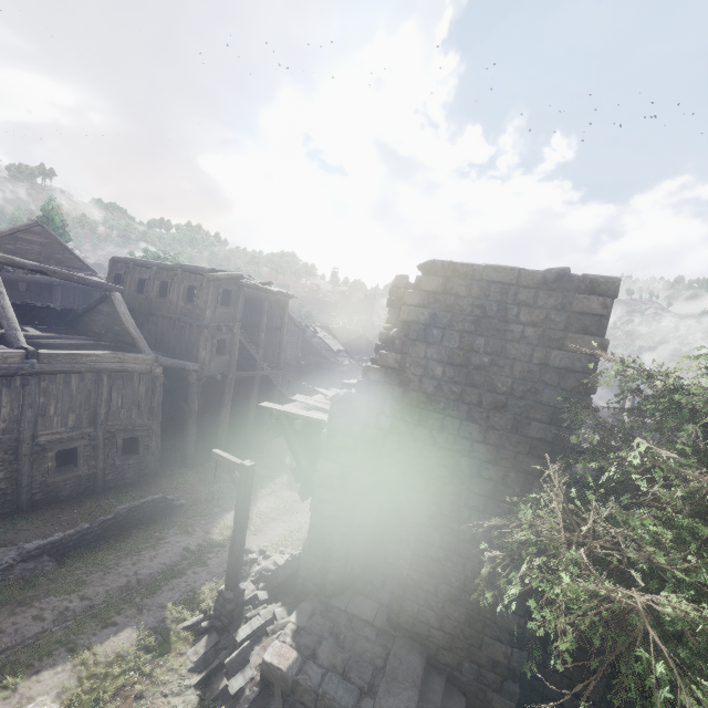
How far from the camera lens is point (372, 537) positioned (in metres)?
12.0

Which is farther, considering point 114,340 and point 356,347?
point 356,347

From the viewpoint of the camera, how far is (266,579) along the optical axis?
11273mm

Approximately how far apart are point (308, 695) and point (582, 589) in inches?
311

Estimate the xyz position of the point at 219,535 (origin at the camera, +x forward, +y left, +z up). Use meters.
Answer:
(13.61, 5.17, -7.00)

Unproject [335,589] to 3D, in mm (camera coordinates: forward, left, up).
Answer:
(10109, 521, -6713)

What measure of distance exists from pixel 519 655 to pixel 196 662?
7.75 meters

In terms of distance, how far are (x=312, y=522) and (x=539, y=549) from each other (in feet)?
19.1

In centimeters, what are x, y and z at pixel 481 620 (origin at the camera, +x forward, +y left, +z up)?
(859, -310, -645)

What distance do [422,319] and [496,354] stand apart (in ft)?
6.31

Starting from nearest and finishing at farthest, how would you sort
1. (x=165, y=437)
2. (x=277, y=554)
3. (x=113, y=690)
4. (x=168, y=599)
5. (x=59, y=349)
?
(x=113, y=690), (x=168, y=599), (x=277, y=554), (x=59, y=349), (x=165, y=437)

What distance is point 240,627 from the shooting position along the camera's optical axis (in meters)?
9.42

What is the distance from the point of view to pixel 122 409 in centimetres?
1548

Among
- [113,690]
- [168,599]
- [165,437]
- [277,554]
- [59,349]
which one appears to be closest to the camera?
[113,690]

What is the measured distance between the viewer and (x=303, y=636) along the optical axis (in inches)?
349

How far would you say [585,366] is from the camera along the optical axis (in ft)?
24.8

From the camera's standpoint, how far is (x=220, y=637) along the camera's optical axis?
922cm

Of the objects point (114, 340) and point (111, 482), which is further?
point (114, 340)

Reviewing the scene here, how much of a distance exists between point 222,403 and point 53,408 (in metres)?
8.69

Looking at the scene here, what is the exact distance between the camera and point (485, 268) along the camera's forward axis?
27.1 ft

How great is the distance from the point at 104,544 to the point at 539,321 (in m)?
14.9

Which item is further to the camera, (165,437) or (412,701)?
(165,437)

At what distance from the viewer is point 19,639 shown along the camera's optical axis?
323 inches
